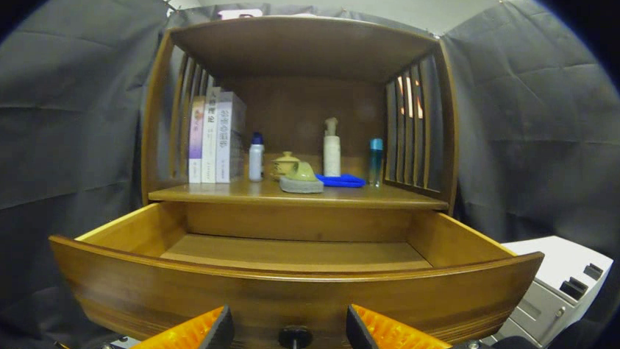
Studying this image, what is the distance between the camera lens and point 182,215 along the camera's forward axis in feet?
1.432

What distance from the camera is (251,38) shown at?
430 mm

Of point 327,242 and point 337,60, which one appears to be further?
point 337,60

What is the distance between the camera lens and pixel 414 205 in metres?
0.380

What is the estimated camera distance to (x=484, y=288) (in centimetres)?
14.5

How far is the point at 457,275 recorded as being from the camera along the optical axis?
143 mm

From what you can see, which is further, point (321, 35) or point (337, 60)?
point (337, 60)

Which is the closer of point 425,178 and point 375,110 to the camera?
point 425,178

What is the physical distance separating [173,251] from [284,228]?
0.222 meters

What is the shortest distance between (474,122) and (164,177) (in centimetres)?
137.8

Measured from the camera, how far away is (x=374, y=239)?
0.471 metres

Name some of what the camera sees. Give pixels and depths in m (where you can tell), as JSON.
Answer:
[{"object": "small white bottle", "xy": [256, 158], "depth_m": 0.574}, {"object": "teal bottle", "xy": [375, 161], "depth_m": 0.624}, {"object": "white box", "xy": [558, 283]}, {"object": "pump bottle", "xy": [332, 149], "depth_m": 0.622}, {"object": "blue cloth", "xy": [341, 181], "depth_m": 0.549}, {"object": "small lidded pot", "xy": [286, 163]}]

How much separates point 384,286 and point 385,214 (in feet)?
1.125

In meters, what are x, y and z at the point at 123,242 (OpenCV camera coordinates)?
(-0.246, 0.094, 0.237)

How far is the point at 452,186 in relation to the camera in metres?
0.377

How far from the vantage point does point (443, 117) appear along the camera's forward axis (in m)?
0.393

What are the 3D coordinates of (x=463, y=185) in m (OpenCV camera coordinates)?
(0.790, 0.034, 1.056)

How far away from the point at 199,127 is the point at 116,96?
0.669 metres
